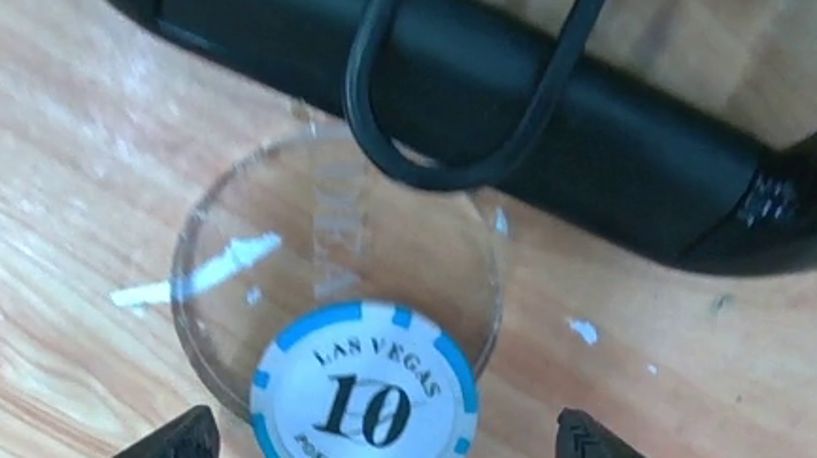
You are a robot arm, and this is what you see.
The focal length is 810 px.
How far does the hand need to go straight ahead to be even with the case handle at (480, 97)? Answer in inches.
Roughly 0.6 in.

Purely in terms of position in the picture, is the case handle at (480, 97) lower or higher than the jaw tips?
The case handle at (480, 97) is higher in the picture.

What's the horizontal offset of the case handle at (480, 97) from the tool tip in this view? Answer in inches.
My estimate is 0.6 in right.

